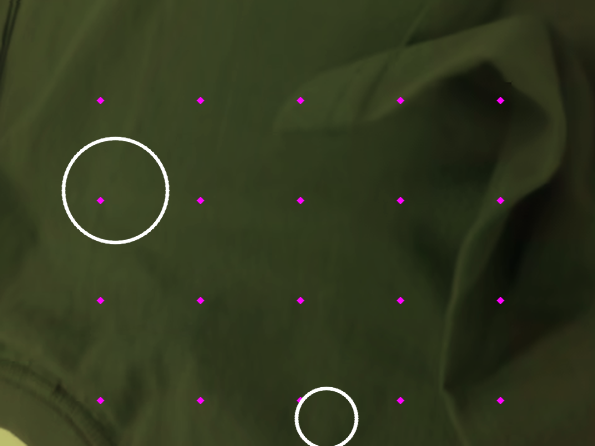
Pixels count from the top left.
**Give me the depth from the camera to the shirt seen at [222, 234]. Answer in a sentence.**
Judging by eye, the shirt seen at [222, 234] is 27.9 centimetres from the camera.

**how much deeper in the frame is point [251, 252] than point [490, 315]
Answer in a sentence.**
The depth gap between point [490, 315] and the farther point [251, 252] is 5.1 centimetres.

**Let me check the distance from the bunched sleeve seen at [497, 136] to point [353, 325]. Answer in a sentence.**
The straight-line distance between the bunched sleeve seen at [497, 136] and point [353, 325] is 7.5 centimetres.

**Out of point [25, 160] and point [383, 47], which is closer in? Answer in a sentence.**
Between point [25, 160] and point [383, 47], the lens is nearest to point [383, 47].

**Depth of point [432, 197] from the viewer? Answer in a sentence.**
Point [432, 197] lies at roughly 23.9 centimetres from the camera.

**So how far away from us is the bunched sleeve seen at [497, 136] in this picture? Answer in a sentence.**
Looking through the camera, the bunched sleeve seen at [497, 136] is about 23.4 centimetres away.

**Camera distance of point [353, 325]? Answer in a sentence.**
The estimated depth of point [353, 325] from the camera is 24.6 centimetres.

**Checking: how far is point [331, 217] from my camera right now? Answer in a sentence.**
Point [331, 217] is at a depth of 25.6 centimetres.

